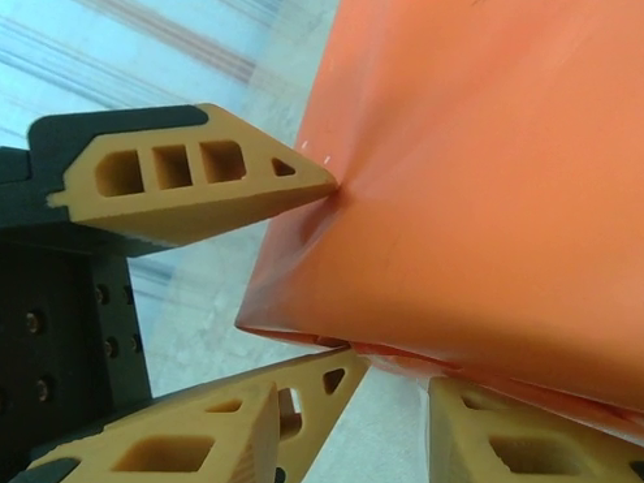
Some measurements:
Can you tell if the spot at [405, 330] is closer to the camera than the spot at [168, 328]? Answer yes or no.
Yes
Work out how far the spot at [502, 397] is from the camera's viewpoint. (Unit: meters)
0.082
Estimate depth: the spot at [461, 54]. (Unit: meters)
0.102
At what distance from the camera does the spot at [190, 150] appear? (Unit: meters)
0.122
